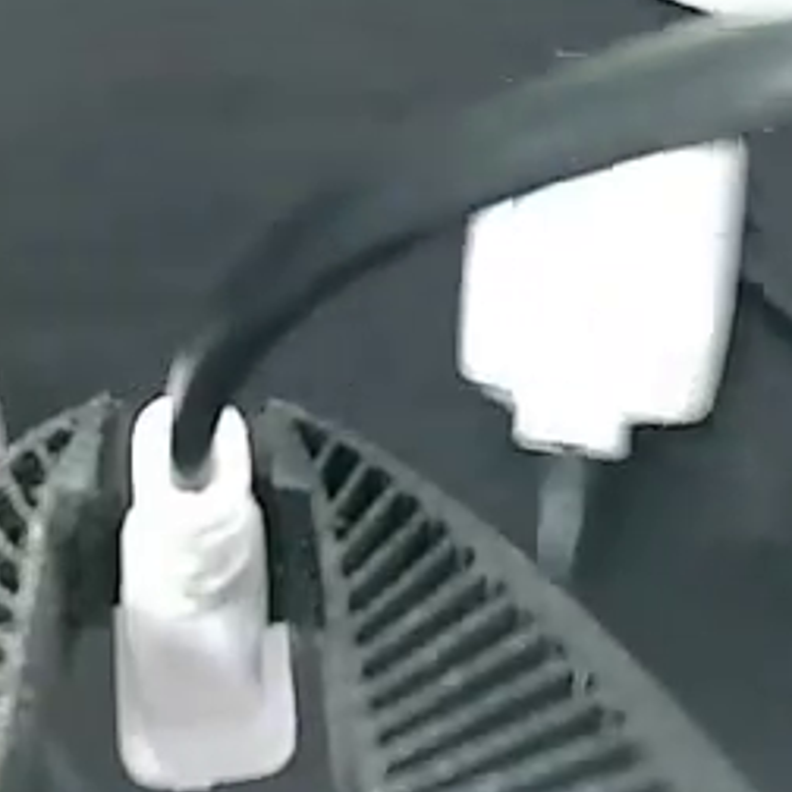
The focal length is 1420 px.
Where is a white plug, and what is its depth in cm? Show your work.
Position in the image: (196, 630)
Opposite edges: (121, 588), (268, 579)
Size in pixels = √((268 - 121)² + (588 - 579)²) = 147 px
Physical size ≈ 1.3 cm
Distance = focal length · physical size / size in pixels = 1420 · 1.3 / 147 = 12.6 cm
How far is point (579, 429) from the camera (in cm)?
19.2
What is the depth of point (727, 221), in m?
0.223
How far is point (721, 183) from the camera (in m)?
0.205
